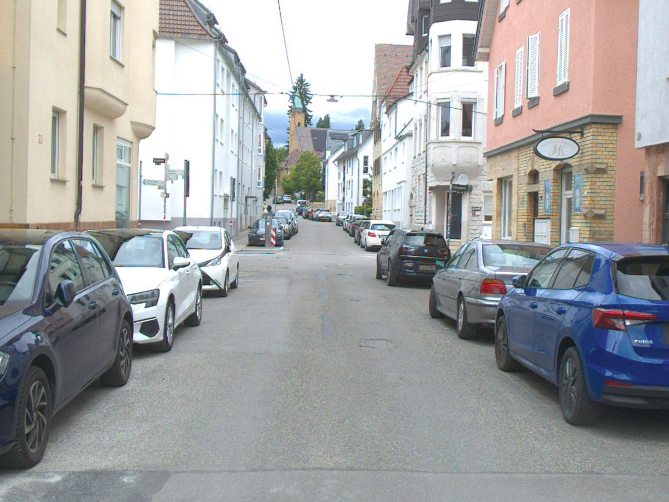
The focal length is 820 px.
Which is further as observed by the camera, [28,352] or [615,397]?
[615,397]

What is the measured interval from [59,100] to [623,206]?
1224 cm

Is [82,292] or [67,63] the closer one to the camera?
[82,292]

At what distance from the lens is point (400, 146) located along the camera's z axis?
59.6 meters

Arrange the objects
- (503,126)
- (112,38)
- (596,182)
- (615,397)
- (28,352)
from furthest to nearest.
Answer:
(503,126) → (112,38) → (596,182) → (615,397) → (28,352)

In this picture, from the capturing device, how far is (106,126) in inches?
825

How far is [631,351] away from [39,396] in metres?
4.20

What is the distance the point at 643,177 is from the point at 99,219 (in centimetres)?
1292

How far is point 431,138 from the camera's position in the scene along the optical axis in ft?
132

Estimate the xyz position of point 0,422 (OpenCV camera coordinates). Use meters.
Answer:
(-1.94, 0.95, 4.78)

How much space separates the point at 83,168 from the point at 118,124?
12.5 ft

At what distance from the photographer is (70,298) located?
583cm

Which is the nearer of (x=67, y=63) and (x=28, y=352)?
(x=28, y=352)

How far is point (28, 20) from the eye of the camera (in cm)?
1547

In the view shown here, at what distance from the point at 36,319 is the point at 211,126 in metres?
36.5

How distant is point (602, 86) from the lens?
1735 cm

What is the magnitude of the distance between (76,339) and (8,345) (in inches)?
39.7

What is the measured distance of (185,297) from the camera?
11039 millimetres

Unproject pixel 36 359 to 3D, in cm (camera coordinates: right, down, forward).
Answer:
(-184, 64, 509)

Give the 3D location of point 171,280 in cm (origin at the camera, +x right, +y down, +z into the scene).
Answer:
(-202, 35, 1019)

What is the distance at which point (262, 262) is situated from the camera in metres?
30.4

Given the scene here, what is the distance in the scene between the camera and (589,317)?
6601 millimetres

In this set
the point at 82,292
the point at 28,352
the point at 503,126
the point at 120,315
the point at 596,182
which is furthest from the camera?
the point at 503,126
